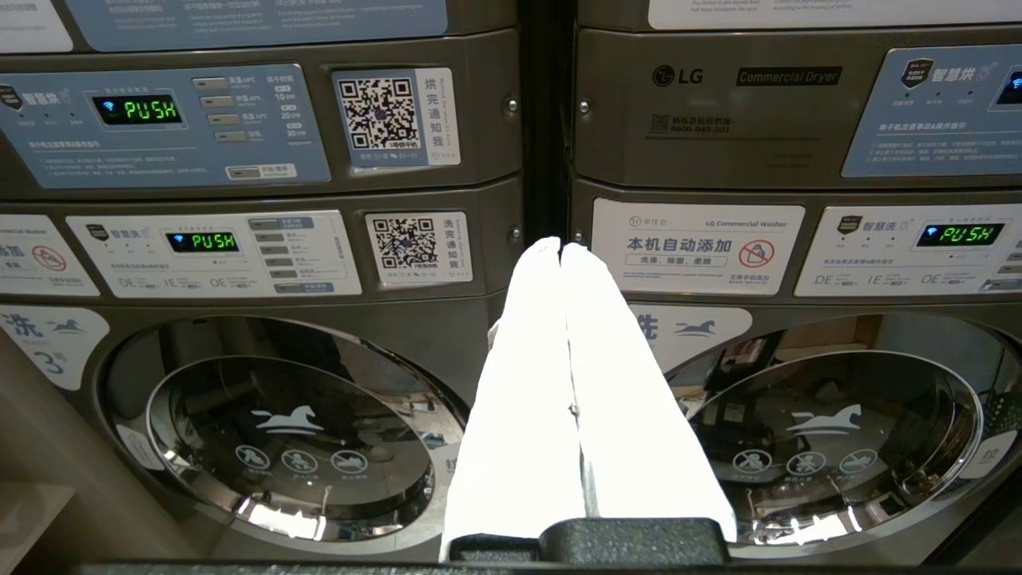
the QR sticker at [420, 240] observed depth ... 21.6 inches.
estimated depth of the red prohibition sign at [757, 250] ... 20.6 inches.
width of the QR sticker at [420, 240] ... 3.9 inches.
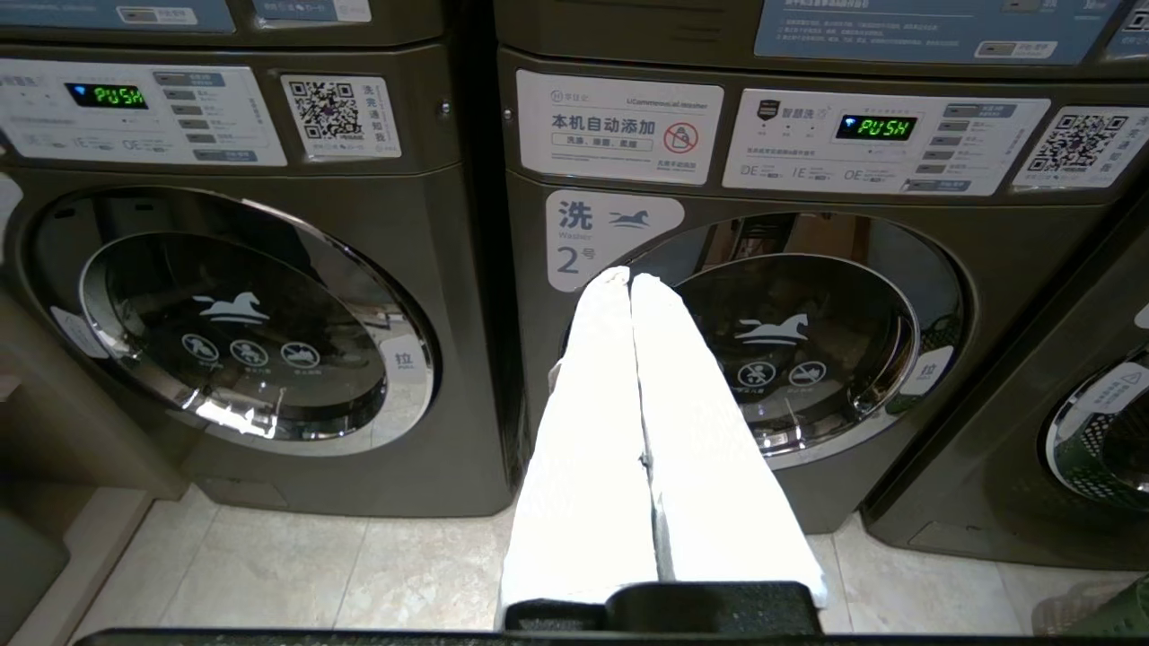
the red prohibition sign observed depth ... 23.0 inches.
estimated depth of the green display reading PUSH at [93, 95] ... 23.0 inches.
